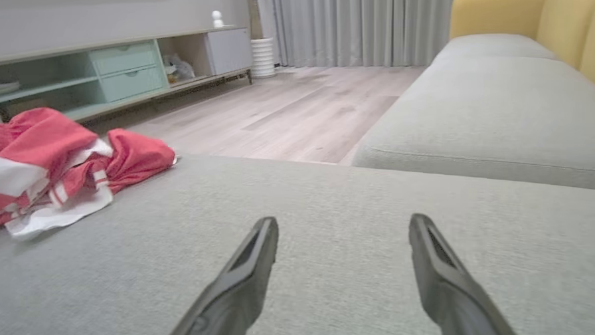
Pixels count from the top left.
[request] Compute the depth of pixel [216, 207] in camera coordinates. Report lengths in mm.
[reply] 362
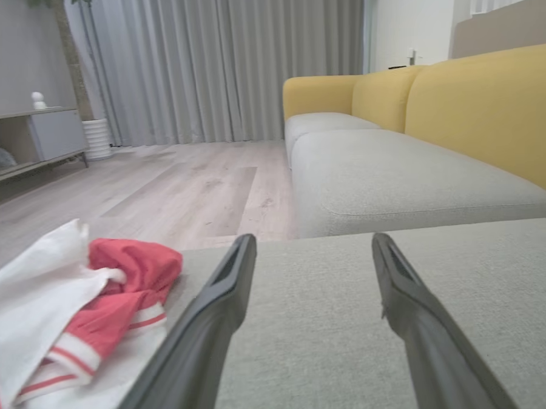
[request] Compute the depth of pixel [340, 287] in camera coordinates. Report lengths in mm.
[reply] 282
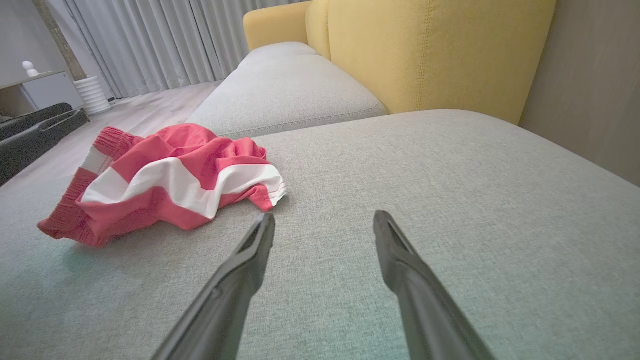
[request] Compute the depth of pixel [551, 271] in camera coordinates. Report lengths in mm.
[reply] 166
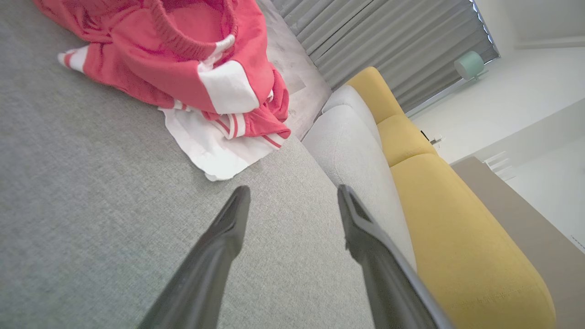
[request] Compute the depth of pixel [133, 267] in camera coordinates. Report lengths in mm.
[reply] 128
